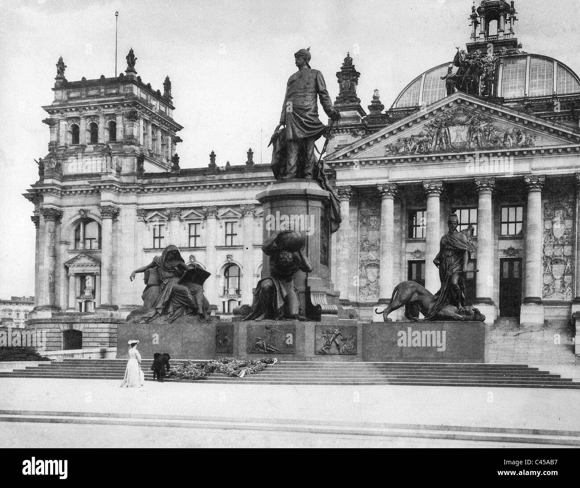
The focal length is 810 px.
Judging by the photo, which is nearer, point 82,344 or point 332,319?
point 332,319

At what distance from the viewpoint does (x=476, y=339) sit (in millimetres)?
21219

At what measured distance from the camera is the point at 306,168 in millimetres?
21750

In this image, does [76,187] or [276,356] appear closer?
[276,356]

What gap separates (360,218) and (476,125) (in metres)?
11.2

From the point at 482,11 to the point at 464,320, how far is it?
194 ft

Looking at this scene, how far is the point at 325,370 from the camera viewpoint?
768 inches

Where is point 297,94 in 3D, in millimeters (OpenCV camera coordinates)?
(209, -3991, 21641)

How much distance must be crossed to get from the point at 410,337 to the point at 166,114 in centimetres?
6045

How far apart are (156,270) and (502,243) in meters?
39.2

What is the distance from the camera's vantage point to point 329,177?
62719 millimetres

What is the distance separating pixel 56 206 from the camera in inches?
2817

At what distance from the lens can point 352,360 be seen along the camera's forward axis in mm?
20781

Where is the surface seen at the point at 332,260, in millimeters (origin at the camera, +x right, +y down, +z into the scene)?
(3170, 1195, 60281)

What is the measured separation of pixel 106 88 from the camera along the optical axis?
72562 millimetres

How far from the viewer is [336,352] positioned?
20.5 metres

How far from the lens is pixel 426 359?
21.6 m

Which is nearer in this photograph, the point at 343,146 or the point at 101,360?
the point at 101,360

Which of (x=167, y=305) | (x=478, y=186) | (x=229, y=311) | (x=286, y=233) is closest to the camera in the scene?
(x=286, y=233)

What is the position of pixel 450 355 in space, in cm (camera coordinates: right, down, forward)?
(426, 294, 2147)

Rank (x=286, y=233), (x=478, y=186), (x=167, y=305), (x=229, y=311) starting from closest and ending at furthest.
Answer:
(x=286, y=233) < (x=167, y=305) < (x=478, y=186) < (x=229, y=311)

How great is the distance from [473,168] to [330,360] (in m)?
38.8

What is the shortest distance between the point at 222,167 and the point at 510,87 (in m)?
25.5
